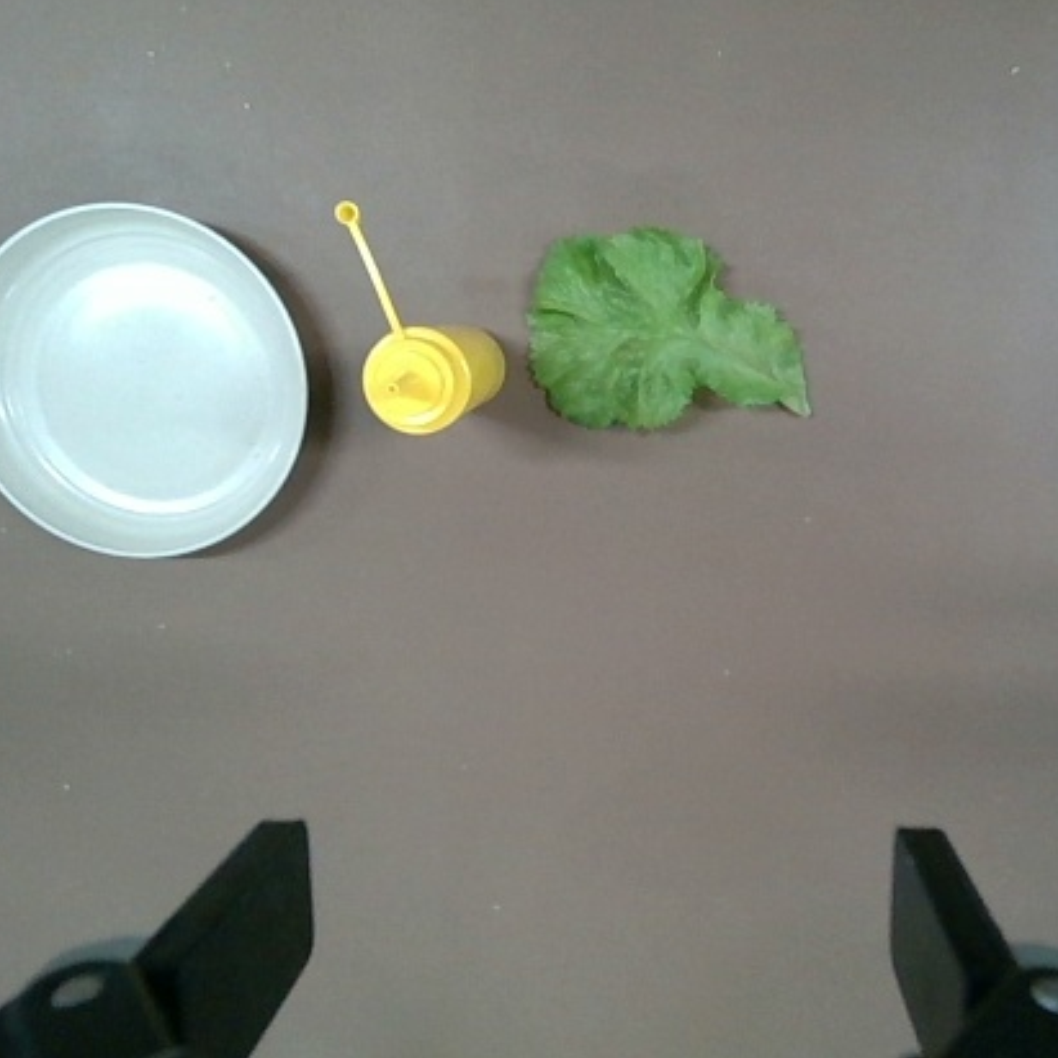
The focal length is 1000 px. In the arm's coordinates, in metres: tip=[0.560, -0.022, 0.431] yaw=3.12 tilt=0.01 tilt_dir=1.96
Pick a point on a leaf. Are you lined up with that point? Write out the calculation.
Leaf: pixel (631, 317)
Spot straight below the gripper: (648, 498)
Error right in the picture ~ -0.007 m
Error up in the picture ~ 0.105 m
Picture right, in the arm's axes = (cos(yaw), sin(yaw)) = (cos(3.12), sin(3.12)) = (-1.000, 0.022)
Picture up, in the arm's axes = (-sin(yaw), cos(yaw)) = (-0.022, -1.000)
Move = error right * picture right + error up * picture up = -0.007 * (-1.000, 0.022) + 0.105 * (-0.022, -1.000) = (0.005, -0.105) m
Goal = tip + move = (0.560, -0.022) + (0.005, -0.105) = (0.565, -0.127) m
Distance to move = sqrt(0.005**2 + (-0.105)**2) = 0.105 m
Lined up (within 0.02 m)? 0.105 >= 0.02, so no
